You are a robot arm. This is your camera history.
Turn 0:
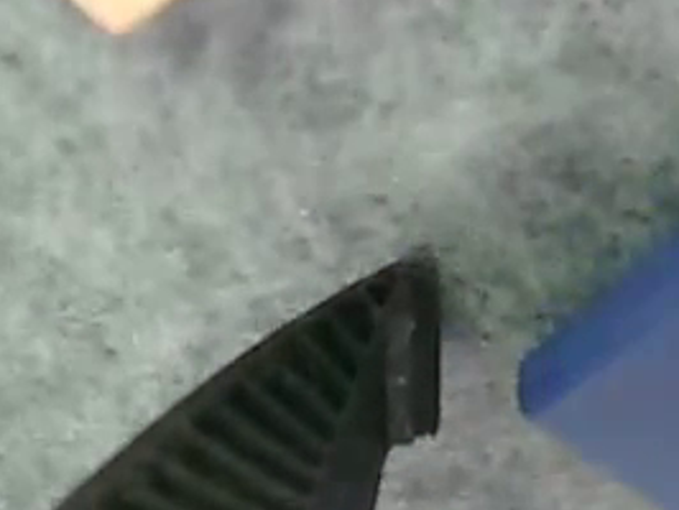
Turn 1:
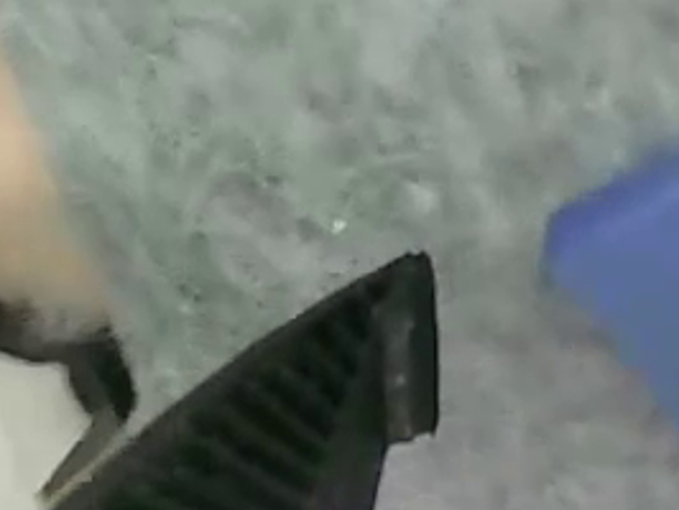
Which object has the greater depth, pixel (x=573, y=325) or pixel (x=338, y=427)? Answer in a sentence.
Measured from the camera, the farther of pixel (x=573, y=325) and pixel (x=338, y=427) is pixel (x=573, y=325).

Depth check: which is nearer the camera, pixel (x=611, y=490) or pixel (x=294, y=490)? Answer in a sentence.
Pixel (x=611, y=490) and pixel (x=294, y=490) differ in depth, and the closer of them is pixel (x=294, y=490).

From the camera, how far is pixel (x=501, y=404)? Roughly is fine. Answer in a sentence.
The distance between the camera and pixel (x=501, y=404) comes out to 14 cm.

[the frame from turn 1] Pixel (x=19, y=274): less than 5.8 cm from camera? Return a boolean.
false

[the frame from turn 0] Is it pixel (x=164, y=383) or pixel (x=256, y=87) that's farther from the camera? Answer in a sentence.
Between pixel (x=164, y=383) and pixel (x=256, y=87), the one lying at greater depth is pixel (x=164, y=383).

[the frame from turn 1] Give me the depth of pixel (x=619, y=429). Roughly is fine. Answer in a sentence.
From where the picture was taken, pixel (x=619, y=429) is about 13 cm away.

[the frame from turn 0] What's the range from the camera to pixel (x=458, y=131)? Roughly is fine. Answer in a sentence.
Relative to the camera, pixel (x=458, y=131) sits at a depth of 11 cm.

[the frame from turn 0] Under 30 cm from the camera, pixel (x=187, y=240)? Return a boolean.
true

